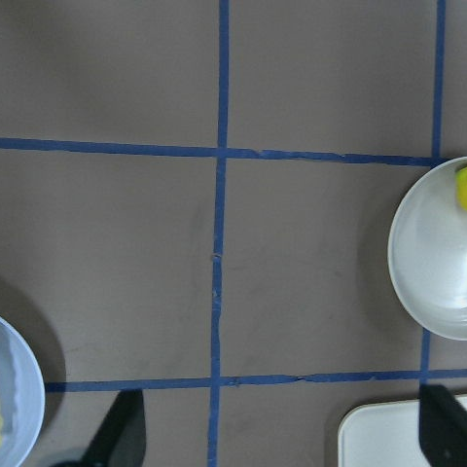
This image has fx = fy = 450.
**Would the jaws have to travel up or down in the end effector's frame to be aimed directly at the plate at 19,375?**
down

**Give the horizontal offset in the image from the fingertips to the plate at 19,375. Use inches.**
left: 9

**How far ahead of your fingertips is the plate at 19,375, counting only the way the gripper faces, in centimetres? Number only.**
27

